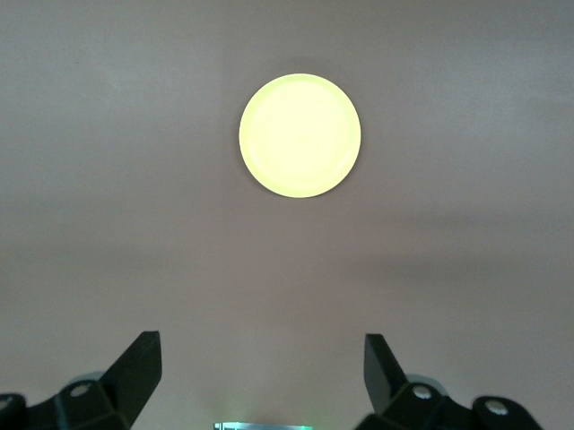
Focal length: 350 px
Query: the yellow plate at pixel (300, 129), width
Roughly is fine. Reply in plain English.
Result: roughly 7 inches
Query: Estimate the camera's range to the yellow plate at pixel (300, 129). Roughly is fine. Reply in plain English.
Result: Maybe 21 inches.
